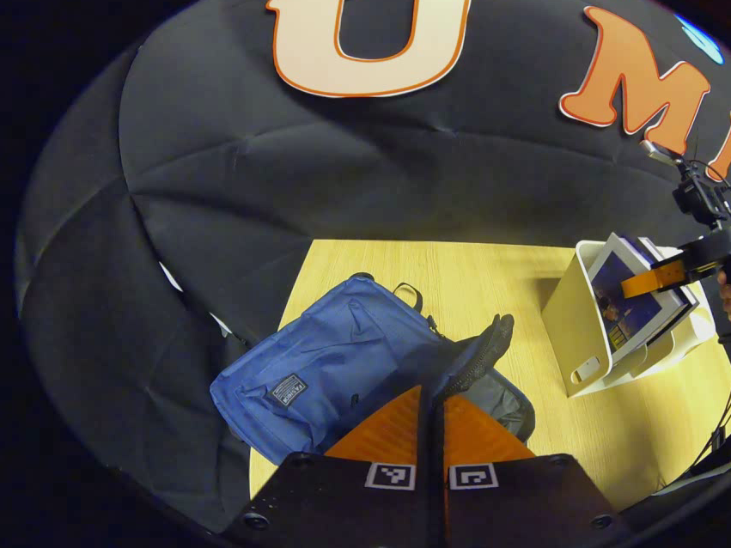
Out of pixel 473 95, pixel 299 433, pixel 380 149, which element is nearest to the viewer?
pixel 299 433

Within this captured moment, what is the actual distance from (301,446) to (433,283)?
0.42 meters

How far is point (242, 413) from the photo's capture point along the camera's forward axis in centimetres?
24.1

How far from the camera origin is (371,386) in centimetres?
26.9

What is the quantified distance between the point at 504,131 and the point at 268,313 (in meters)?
0.75

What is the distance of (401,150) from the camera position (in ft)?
1.37

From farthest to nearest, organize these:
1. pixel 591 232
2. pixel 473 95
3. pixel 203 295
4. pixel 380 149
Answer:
pixel 203 295, pixel 591 232, pixel 380 149, pixel 473 95

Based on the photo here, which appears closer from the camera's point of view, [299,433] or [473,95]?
[299,433]

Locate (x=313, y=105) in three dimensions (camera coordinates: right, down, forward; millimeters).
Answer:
(-99, -296, 351)

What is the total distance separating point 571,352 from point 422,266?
1.185ft

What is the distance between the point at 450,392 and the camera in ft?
0.41

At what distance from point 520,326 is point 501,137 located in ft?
1.28

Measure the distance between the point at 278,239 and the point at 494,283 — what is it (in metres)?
0.50

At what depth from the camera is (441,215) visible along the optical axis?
0.54 metres

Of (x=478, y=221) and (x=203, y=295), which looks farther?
(x=203, y=295)

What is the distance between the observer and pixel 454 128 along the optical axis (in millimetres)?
360

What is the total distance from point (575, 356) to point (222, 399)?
50.4cm

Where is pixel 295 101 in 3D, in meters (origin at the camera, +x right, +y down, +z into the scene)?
(-0.129, -0.303, 0.345)

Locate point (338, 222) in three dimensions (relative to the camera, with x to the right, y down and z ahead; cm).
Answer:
(-6.3, -12.9, 59.7)

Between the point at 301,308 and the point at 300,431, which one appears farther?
the point at 301,308

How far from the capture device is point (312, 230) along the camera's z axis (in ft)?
2.06

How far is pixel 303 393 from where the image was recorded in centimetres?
26.4

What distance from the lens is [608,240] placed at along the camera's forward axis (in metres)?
0.29
